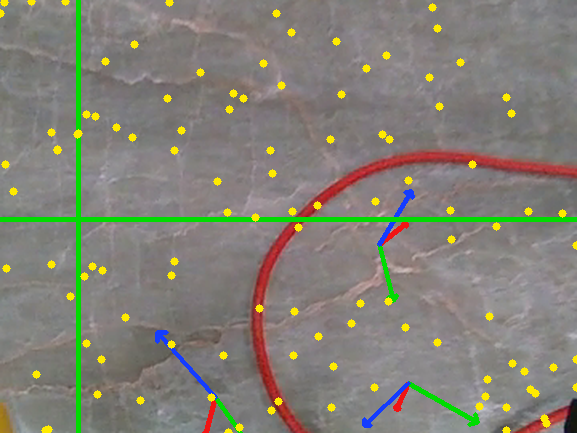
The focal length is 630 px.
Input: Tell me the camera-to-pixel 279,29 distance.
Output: 210 mm
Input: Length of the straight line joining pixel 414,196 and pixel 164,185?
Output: 80 mm
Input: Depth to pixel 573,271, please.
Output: 209 mm
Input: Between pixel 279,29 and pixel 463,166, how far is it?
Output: 77 mm
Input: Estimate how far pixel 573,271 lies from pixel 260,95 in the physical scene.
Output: 118 mm
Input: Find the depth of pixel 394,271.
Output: 200 mm
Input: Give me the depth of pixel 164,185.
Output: 194 mm
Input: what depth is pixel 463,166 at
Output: 211 mm
